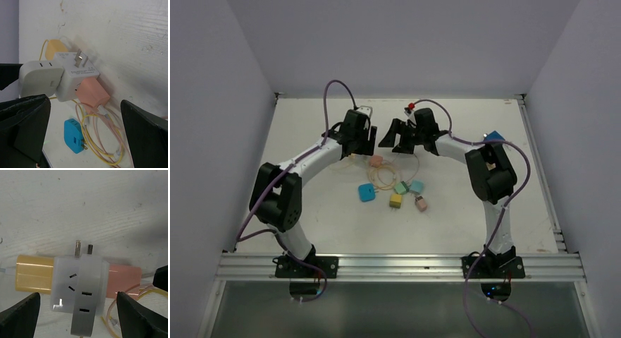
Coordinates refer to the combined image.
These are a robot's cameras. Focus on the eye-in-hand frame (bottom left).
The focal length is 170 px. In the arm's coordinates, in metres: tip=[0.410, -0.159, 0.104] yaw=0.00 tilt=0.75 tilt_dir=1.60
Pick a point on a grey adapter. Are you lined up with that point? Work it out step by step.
Grey adapter: at (87, 299)
Where the gripper would land if it went straight down: (79, 292)
Gap right in the image ≈ 0.008 m
Gap up in the image ≈ -0.006 m
Image right, in the arm's axes = (cos(yaw), sin(yaw)) = (cos(0.00), sin(0.00)) = (1.000, 0.000)
Image up, in the arm's axes = (-sin(yaw), cos(yaw)) = (0.000, 1.000)
Move = gap right × image right + gap up × image up = 0.008 × (1.000, 0.000) + (-0.006) × (0.000, 1.000) = (0.008, -0.006) m
Target = tip + move = (0.410, -0.159) + (0.008, -0.006) = (0.418, -0.165) m
Distance to move = √(0.008² + (-0.006)²) = 0.010 m
Lined up (within 0.02 m)? 0.010 < 0.02, so yes
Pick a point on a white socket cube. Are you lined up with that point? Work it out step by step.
White socket cube: at (64, 286)
Where the gripper would land if it went straight down: (79, 292)
Gap right in the image ≈ -0.016 m
Gap up in the image ≈ 0.000 m
Image right, in the arm's axes = (cos(yaw), sin(yaw)) = (cos(0.00), sin(0.00)) = (1.000, 0.000)
Image up, in the arm's axes = (-sin(yaw), cos(yaw)) = (0.000, 1.000)
Move = gap right × image right + gap up × image up = -0.016 × (1.000, 0.000) + 0.000 × (0.000, 1.000) = (-0.016, 0.000) m
Target = tip + move = (0.410, -0.159) + (-0.016, 0.000) = (0.394, -0.159) m
Distance to move = √((-0.016)² + 0.000²) = 0.016 m
Lined up (within 0.02 m)? 0.016 < 0.02, so yes
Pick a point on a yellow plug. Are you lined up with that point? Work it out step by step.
Yellow plug: at (34, 273)
Where the gripper would land if it went straight down: (79, 292)
Gap right in the image ≈ -0.053 m
Gap up in the image ≈ 0.010 m
Image right, in the arm's axes = (cos(yaw), sin(yaw)) = (cos(0.00), sin(0.00)) = (1.000, 0.000)
Image up, in the arm's axes = (-sin(yaw), cos(yaw)) = (0.000, 1.000)
Move = gap right × image right + gap up × image up = -0.053 × (1.000, 0.000) + 0.010 × (0.000, 1.000) = (-0.053, 0.010) m
Target = tip + move = (0.410, -0.159) + (-0.053, 0.010) = (0.357, -0.149) m
Distance to move = √((-0.053)² + 0.010²) = 0.054 m
Lined up (within 0.02 m)? 0.054 ≥ 0.02, so no
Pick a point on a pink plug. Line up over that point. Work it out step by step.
Pink plug: at (123, 282)
Where the gripper would land if it went straight down: (79, 292)
Gap right in the image ≈ 0.050 m
Gap up in the image ≈ -0.001 m
Image right, in the arm's axes = (cos(yaw), sin(yaw)) = (cos(0.00), sin(0.00)) = (1.000, 0.000)
Image up, in the arm's axes = (-sin(yaw), cos(yaw)) = (0.000, 1.000)
Move = gap right × image right + gap up × image up = 0.050 × (1.000, 0.000) + (-0.001) × (0.000, 1.000) = (0.050, -0.001) m
Target = tip + move = (0.410, -0.159) + (0.050, -0.001) = (0.460, -0.160) m
Distance to move = √(0.050² + (-0.001)²) = 0.050 m
Lined up already (within 0.02 m)? 0.050 ≥ 0.02, so no
